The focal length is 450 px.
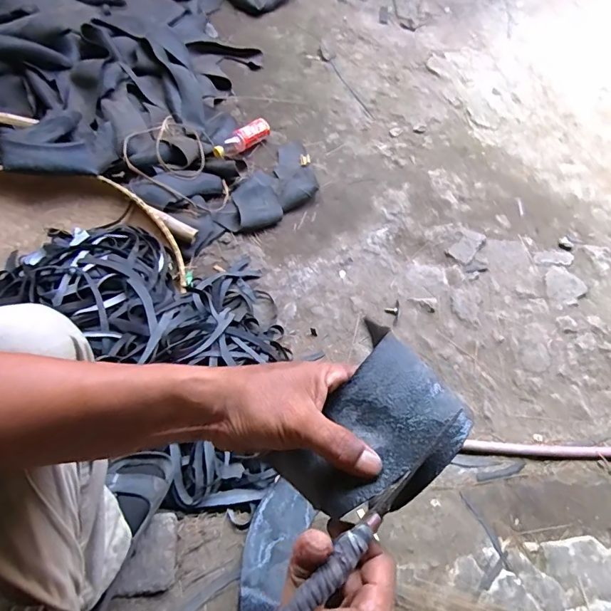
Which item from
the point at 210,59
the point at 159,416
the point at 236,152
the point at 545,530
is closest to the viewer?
the point at 159,416

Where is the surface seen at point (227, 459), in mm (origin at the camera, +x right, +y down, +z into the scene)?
(-133, 262, 759)

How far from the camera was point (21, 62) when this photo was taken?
40.72 inches

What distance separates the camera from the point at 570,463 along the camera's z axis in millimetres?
879

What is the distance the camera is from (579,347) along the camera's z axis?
39.79 inches

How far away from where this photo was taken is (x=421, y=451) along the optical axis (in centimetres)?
31.6

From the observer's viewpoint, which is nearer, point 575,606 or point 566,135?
point 575,606

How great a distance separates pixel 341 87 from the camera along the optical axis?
141.5 cm

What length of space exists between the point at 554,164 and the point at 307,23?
942mm

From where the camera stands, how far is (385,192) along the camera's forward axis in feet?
4.036

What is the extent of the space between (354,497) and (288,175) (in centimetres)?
102.6

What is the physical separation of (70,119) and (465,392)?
3.490 feet

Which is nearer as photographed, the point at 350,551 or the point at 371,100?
the point at 350,551

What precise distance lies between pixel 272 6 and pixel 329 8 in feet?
0.657

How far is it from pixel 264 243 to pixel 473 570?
790 millimetres

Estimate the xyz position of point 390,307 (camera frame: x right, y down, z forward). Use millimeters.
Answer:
(196, 6, 1028)

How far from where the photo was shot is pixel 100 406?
313 millimetres

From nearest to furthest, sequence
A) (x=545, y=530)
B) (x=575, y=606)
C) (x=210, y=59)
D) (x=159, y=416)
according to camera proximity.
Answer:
(x=159, y=416)
(x=575, y=606)
(x=545, y=530)
(x=210, y=59)

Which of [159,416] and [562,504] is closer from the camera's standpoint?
[159,416]

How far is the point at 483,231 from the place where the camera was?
1.193 m

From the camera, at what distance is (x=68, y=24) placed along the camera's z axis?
1121mm

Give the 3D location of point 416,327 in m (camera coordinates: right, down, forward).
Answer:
(0.251, 0.049, 1.008)

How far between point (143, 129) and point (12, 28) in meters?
0.351
